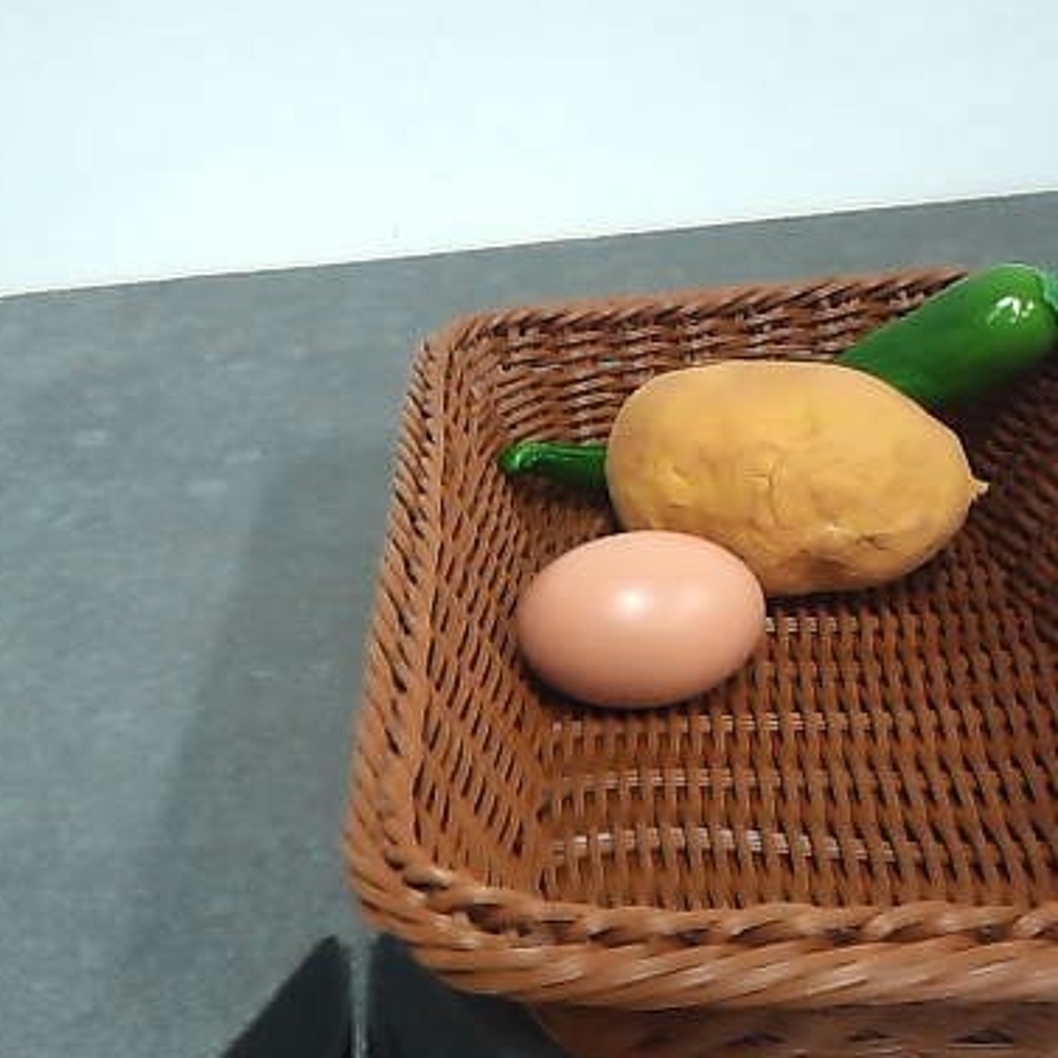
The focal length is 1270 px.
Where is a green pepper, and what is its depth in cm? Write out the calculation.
Location: (961, 335)
Endpoints: (964, 279), (1016, 373)
Size in the image = sqrt((1016 - 964)**2 + (373 - 279)**2) = 107 px
Actual size ~ 3.0 cm
Distance = focal length * actual size / size in the image = 1270 * 3.0 / 107 = 35.6 cm
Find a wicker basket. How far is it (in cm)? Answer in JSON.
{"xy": [761, 961], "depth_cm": 18.7}
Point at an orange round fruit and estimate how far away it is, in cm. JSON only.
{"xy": [787, 478], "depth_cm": 31.8}
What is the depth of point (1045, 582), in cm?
33.3
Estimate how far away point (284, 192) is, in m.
0.68
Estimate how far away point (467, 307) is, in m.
0.63
